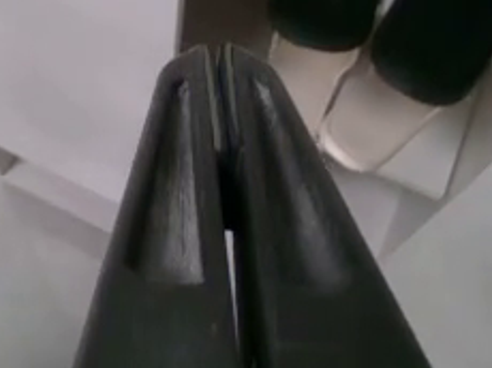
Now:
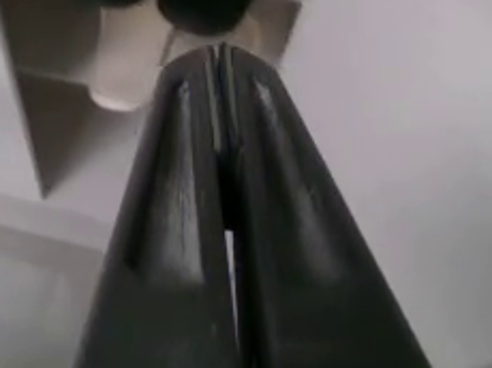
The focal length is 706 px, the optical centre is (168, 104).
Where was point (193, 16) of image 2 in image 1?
[410, 76]
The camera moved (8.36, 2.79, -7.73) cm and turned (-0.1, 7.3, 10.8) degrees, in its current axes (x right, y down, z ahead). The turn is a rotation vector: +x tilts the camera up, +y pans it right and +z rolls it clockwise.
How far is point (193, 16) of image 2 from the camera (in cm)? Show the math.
Same point in image 1: (410, 76)
Lens distortion: small
With the camera's turn undone = (410, 76) rotated by (0.1, -7.3, -10.8) degrees = (305, 41)
Disparity in x = 305 - 193 = 112 px
Pixels from centre = 305 - 168 = 137 px
Depth = (focal length * move right - pixels from centre * move ahead) / disparity = (706 * 8.36 - 137 * (-7.73)) / 112 = (5902.16 - (-1059.01)) / 112 = 6961.17 / 112 = 62.2 cm
